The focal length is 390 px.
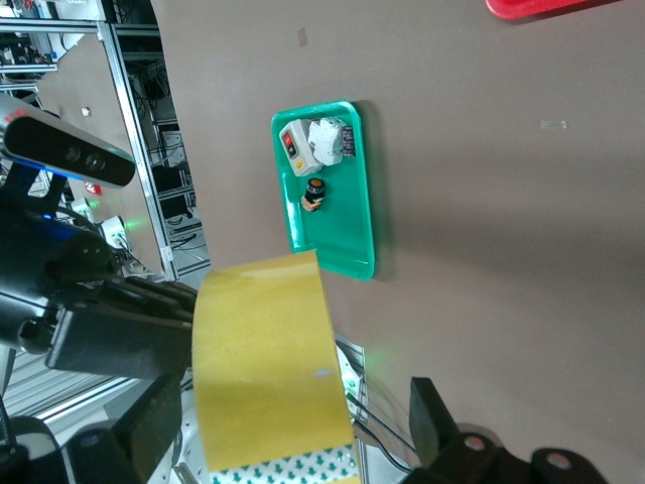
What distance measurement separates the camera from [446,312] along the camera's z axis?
0.665 m

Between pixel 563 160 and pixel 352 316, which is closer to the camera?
pixel 563 160

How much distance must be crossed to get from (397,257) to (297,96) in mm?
384

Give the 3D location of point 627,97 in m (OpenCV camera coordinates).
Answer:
(0.311, -0.151, 0.398)

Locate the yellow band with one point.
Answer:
[267,354]

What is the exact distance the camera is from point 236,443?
0.138 meters

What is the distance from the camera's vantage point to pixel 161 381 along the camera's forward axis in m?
0.139

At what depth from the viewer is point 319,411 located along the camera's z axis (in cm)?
13.8

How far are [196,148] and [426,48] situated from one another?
2.949 ft

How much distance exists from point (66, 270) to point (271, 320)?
122 millimetres

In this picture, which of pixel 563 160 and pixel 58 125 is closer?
pixel 58 125

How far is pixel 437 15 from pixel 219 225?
95.4 cm

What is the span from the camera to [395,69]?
1.962 ft

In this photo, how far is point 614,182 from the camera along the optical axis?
1.404ft

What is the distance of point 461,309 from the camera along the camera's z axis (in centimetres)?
64.1

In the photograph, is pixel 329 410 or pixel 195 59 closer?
pixel 329 410

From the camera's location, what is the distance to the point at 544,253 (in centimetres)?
51.0

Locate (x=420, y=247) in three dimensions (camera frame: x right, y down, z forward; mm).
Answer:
(164, 7, 668)
